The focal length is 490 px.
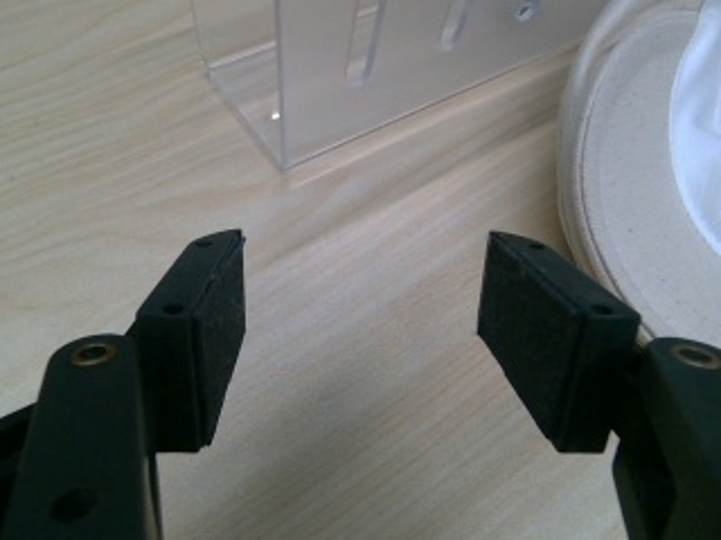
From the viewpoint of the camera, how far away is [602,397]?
0.267 ft

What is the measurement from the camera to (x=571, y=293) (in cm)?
8.2

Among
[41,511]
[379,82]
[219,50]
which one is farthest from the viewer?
[219,50]

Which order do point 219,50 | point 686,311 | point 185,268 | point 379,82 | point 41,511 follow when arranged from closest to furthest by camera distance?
point 41,511 → point 185,268 → point 686,311 → point 379,82 → point 219,50

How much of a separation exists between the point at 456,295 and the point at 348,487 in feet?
0.219

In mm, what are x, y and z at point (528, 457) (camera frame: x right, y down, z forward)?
(45, 51, 135)

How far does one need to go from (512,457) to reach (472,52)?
0.470 ft

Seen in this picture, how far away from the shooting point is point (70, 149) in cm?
17.1

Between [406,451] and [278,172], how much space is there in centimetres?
10.4

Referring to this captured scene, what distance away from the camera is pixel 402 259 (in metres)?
0.163

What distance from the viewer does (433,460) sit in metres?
0.131

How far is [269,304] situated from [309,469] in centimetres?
4.9

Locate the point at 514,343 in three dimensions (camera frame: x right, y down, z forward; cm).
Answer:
(3.0, 1.4, 9.7)

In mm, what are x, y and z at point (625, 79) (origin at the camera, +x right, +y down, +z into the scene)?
(85, -61, 162)

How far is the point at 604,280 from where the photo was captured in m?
0.142

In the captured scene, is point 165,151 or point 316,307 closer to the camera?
point 316,307

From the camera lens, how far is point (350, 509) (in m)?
0.123

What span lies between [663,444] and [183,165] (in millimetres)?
160

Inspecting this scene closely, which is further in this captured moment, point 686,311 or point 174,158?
point 174,158

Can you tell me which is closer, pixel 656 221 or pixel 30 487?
pixel 30 487

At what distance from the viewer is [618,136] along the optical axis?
0.517ft

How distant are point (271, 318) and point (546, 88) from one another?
0.156 m

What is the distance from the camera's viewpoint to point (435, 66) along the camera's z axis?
180mm
